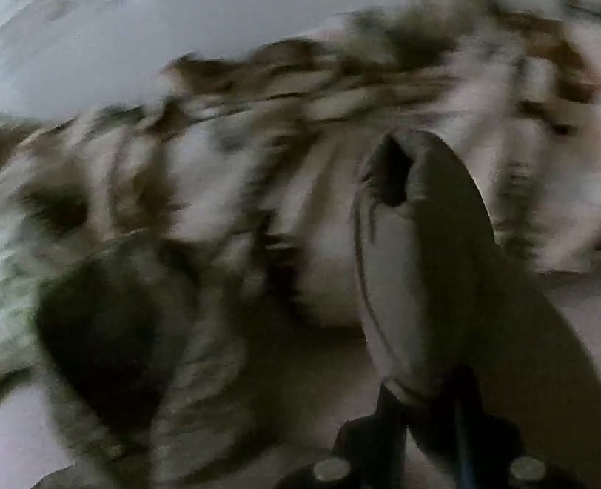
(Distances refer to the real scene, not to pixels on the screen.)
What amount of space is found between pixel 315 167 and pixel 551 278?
29.9 cm

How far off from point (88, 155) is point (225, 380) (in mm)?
417

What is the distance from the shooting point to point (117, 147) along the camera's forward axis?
602 mm

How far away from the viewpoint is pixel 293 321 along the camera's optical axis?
53.2cm

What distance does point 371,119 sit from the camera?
1.662 ft

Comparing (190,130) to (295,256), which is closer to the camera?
(295,256)

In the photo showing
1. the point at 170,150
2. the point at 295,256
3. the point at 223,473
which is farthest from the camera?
the point at 170,150

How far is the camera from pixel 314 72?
0.530m

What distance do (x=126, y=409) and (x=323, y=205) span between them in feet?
1.037

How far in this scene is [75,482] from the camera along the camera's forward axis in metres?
0.423

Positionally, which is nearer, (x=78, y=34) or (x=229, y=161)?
(x=229, y=161)

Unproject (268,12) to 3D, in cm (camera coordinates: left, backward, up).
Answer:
(6.8, -64.2, 35.1)

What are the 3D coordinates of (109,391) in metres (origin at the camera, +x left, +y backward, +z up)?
(0.223, -0.464, -0.157)

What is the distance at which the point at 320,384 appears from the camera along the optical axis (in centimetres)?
47.4

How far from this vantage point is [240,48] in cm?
67.0

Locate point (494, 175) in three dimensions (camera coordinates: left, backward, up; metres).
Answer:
(-0.191, -0.423, 0.070)

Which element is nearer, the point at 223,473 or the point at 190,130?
the point at 223,473

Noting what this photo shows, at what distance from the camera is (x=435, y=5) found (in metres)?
0.512

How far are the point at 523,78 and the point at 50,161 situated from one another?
2.155 ft

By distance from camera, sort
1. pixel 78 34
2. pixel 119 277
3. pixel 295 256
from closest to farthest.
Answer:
pixel 119 277 < pixel 295 256 < pixel 78 34

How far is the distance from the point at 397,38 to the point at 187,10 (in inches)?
13.84

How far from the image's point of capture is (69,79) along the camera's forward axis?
72.2 cm

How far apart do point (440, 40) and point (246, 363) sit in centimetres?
45.7
